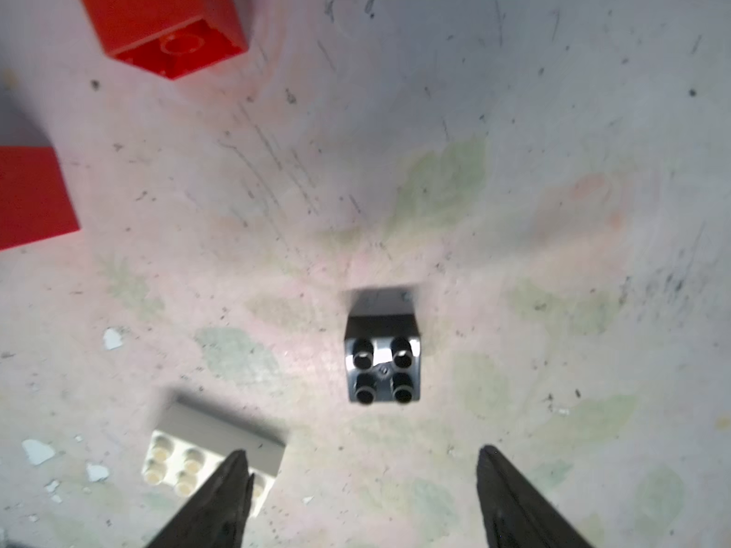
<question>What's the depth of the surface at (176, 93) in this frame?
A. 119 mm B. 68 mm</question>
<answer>A. 119 mm</answer>
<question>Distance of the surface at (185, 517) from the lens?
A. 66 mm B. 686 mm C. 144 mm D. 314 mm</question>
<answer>A. 66 mm</answer>
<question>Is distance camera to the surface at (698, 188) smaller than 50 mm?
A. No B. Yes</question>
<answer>A. No</answer>
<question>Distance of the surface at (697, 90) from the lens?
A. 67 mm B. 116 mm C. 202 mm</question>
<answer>B. 116 mm</answer>
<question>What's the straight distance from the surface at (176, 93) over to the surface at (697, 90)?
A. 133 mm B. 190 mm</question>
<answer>B. 190 mm</answer>
